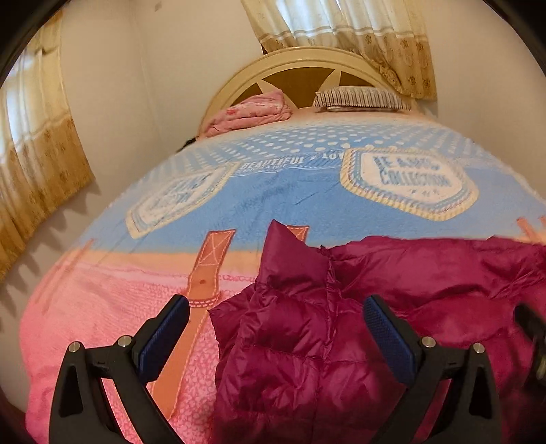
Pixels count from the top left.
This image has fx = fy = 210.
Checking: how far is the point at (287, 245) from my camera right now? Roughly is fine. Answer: 6 inches
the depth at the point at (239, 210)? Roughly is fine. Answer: 14 inches
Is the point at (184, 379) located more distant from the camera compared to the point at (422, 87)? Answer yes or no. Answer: no
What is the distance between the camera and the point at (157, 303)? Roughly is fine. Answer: 9 inches
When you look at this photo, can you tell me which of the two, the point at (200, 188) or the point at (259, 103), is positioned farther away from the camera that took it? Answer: the point at (259, 103)
